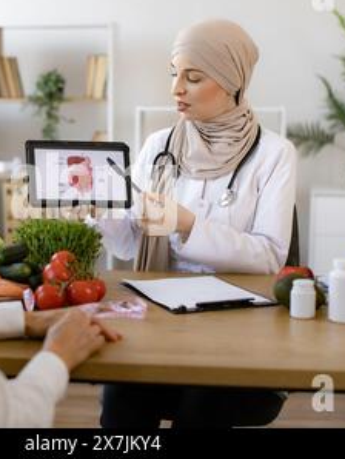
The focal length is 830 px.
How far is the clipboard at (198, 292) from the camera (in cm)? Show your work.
Opposite edges: (121, 282), (275, 303)
Actual size ≈ 33.5 cm
Size in pixels = √((275 − 121)² + (303 − 282)²) = 155 px
Depth = focal length × actual size / size in pixels = 830 × 33.5 / 155 = 179.4 cm
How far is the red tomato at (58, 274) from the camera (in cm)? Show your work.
Opposite edges: (42, 272), (71, 272)
Actual size ≈ 6.1 cm
Size in pixels = 71 − 42 = 29 px
Depth = focal length × actual size / size in pixels = 830 × 6.1 / 29 = 174.6 cm
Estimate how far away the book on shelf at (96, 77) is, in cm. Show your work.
Opposite edges: (98, 54), (94, 100)
Actual size ≈ 26.4 cm
Size in pixels = √((98 − 94)² + (100 − 54)²) = 46 px
Depth = focal length × actual size / size in pixels = 830 × 26.4 / 46 = 476.3 cm
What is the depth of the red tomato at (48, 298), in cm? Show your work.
Opposite edges: (35, 297), (64, 297)
Actual size ≈ 6.0 cm
Size in pixels = 64 − 35 = 29 px
Depth = focal length × actual size / size in pixels = 830 × 6.0 / 29 = 171.7 cm
